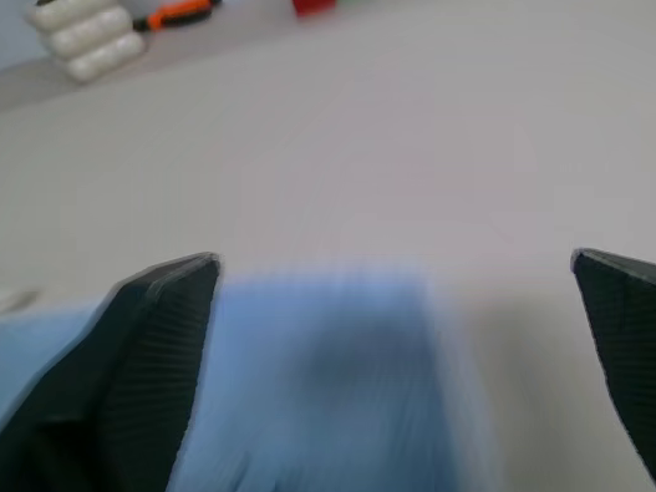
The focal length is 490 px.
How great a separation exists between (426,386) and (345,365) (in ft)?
0.087

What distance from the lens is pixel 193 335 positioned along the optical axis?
86 mm

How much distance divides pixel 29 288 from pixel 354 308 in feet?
0.591

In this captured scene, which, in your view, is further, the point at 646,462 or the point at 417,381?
the point at 417,381

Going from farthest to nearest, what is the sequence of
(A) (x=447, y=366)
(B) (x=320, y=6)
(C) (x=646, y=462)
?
(B) (x=320, y=6) → (A) (x=447, y=366) → (C) (x=646, y=462)

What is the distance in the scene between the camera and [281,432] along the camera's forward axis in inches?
5.65

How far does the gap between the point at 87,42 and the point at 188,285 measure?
1.731ft

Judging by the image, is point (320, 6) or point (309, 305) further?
point (320, 6)

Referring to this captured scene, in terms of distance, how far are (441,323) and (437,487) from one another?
4.8cm

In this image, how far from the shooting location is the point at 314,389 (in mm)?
151

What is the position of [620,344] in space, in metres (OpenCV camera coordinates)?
(0.050, 0.017, 0.082)

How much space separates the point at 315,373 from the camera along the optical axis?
0.155 meters

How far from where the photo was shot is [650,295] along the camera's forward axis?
0.239ft

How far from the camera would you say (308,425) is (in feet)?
0.468

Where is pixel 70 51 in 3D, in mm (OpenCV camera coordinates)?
(-263, -199, 506)

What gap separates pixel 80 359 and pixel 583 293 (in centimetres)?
8.8

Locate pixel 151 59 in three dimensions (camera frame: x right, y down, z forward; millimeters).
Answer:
(-185, -196, 516)

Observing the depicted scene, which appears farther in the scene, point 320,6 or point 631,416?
point 320,6

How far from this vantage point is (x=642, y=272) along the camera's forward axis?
0.077 metres

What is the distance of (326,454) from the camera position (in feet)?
0.443

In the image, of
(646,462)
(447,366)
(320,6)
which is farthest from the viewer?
(320,6)

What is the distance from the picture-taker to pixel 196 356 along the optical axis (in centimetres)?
8.6
